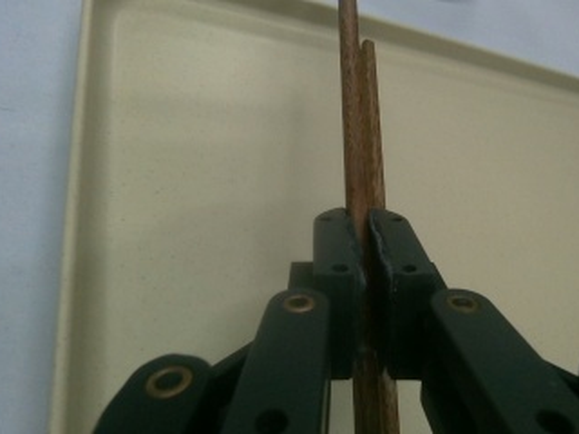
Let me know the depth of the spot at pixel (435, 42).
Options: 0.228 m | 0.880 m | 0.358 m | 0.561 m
0.228 m

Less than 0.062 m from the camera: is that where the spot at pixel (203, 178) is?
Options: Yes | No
No

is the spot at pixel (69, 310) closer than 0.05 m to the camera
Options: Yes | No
No

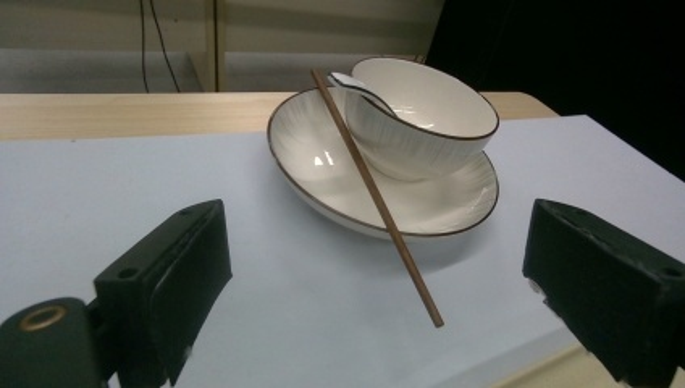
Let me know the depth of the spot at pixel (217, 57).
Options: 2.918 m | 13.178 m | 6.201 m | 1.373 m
1.373 m

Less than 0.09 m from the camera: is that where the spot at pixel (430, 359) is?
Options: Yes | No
No

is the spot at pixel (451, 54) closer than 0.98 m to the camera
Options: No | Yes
No

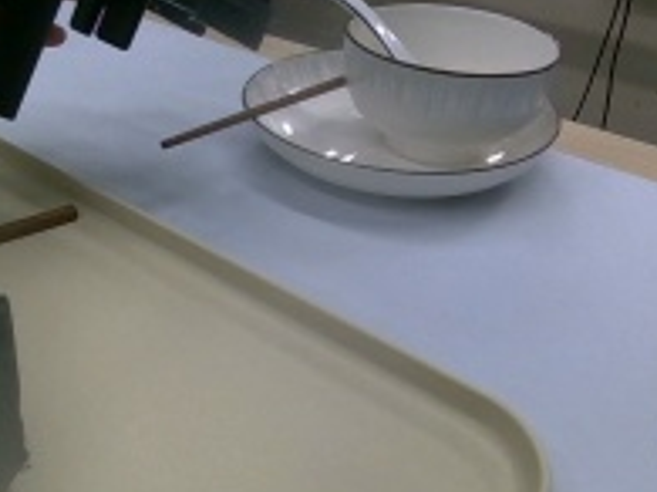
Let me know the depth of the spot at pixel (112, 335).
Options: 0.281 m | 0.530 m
0.281 m

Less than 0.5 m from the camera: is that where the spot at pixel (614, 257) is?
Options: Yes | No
Yes

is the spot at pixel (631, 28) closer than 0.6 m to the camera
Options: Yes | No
No

